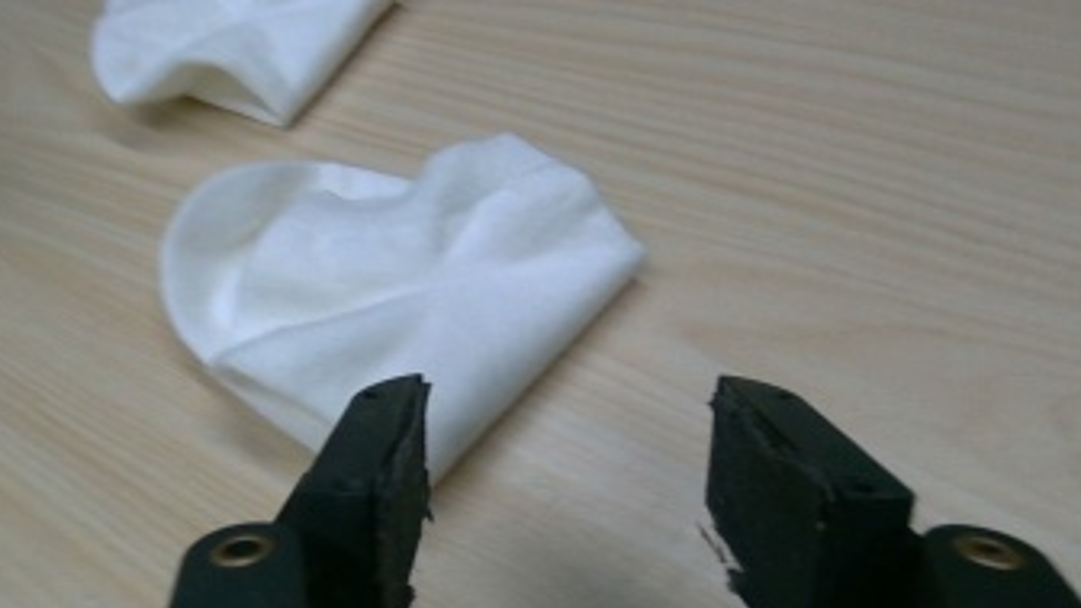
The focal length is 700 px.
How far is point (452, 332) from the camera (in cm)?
14.9
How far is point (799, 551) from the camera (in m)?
0.072
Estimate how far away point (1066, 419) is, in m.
0.141
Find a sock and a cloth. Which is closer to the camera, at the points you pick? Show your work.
Sock: at (236, 49), depth ≈ 21.2 cm
Cloth: at (439, 316), depth ≈ 15.0 cm
Depths: 15.0 < 21.2
Closer to the camera: cloth
